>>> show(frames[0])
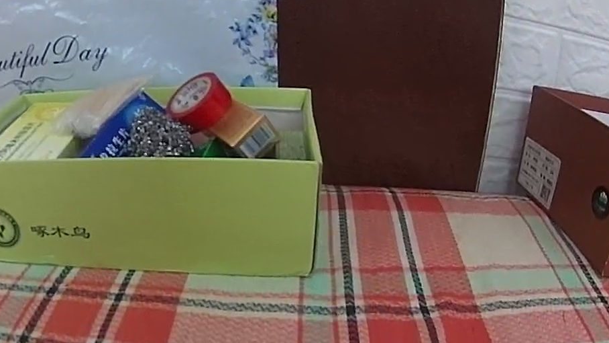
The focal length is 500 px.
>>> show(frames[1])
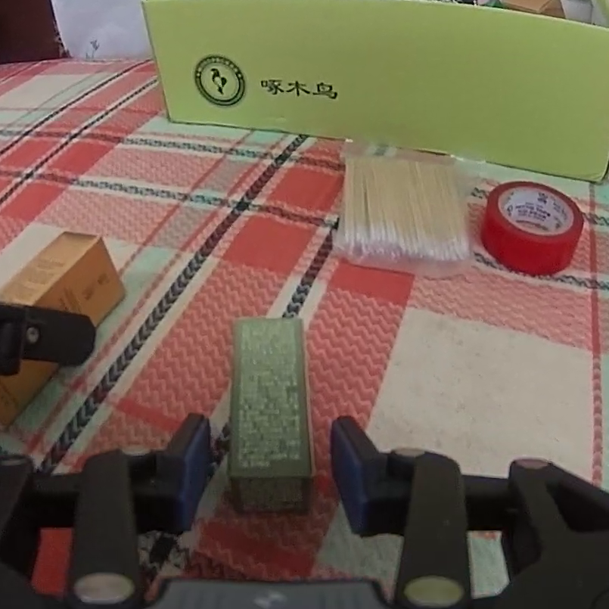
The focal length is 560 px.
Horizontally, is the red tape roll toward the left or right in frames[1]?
right
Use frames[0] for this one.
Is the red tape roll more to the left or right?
left
